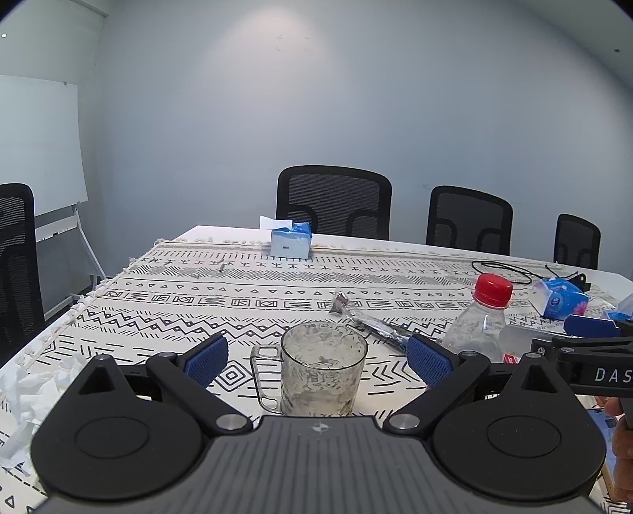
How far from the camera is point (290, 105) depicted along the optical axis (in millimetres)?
1593

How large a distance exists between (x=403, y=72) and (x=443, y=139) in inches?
20.08

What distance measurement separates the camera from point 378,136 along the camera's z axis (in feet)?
5.41

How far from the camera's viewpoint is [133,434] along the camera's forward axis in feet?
0.16

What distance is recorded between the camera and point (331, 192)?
3.767ft

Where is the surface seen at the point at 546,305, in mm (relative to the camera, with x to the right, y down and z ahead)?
(532, 85, 535)

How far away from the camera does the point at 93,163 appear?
159.5 centimetres

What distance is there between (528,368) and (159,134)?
2.10 m

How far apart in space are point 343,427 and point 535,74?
260.1 cm

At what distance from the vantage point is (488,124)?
5.141ft

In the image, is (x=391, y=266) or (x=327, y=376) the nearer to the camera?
(x=327, y=376)

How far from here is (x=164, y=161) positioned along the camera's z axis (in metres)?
1.65

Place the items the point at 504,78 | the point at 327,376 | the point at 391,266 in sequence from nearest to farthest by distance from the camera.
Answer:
the point at 327,376 < the point at 391,266 < the point at 504,78

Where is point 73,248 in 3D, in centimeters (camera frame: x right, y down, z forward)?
(-167.8, -14.1, 149.7)

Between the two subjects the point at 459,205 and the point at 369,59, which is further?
the point at 369,59

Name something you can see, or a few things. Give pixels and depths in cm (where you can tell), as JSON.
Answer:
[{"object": "clear glass mug", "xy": [322, 371]}, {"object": "blue tissue box", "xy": [289, 242], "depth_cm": 76.9}, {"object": "bottle", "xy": [477, 328], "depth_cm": 22.2}, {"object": "foil wrapper", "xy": [368, 322], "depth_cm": 45.6}]

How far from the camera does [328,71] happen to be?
4.999 ft

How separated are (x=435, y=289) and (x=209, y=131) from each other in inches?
64.14
